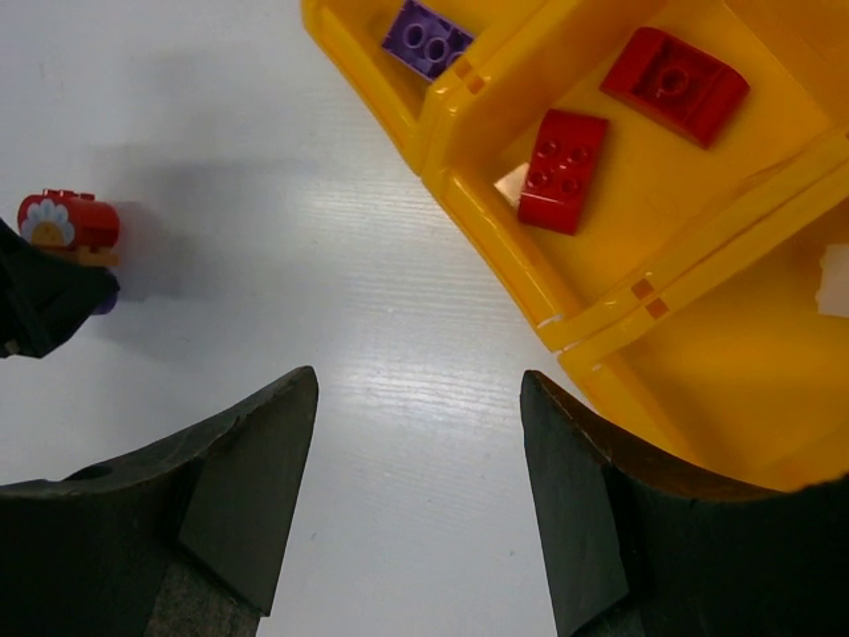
(1) To put the red lego seen at (x=661, y=76) on the opposite side of the purple brick seen at (x=422, y=39) in the camera's view, should it be moved left or right?
Solution: left
(2) Working leftmost-first in the camera view, which should be grasped before the other, the red lego seen at (x=661, y=76) or the purple brick seen at (x=422, y=39)?
Solution: the purple brick
